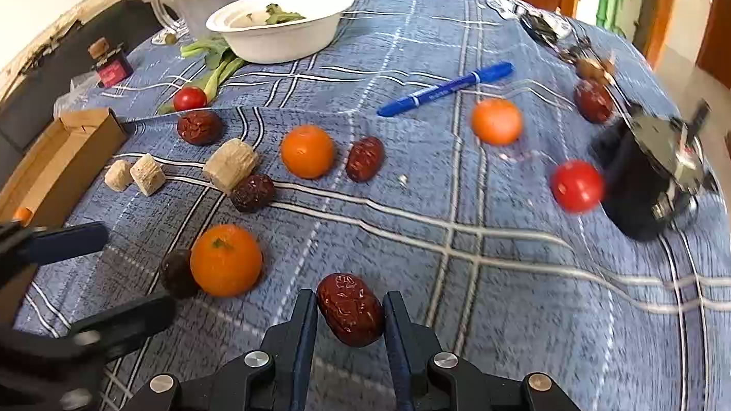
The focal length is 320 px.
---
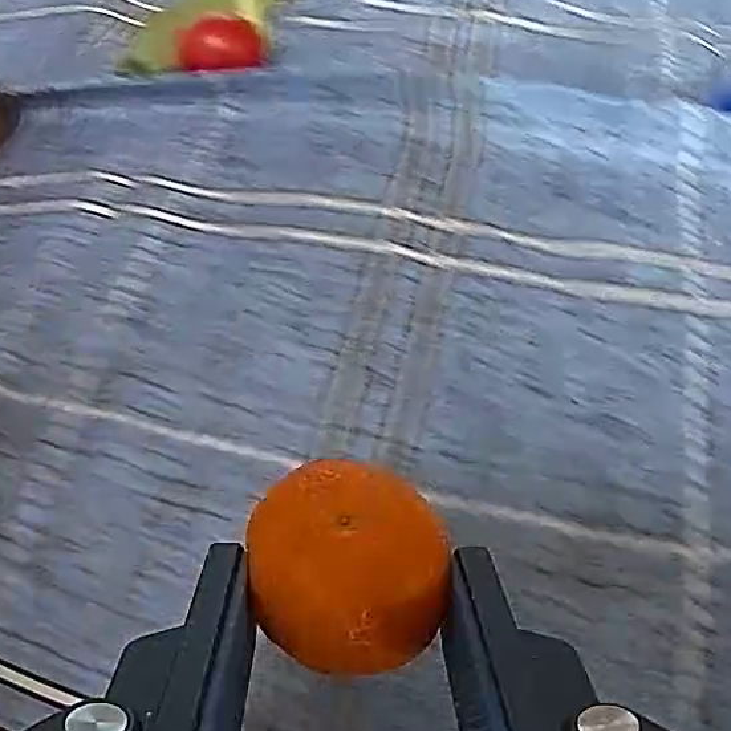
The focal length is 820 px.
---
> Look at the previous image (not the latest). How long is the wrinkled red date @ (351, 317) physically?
31 mm
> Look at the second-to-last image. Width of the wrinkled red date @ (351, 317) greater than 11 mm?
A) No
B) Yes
B)
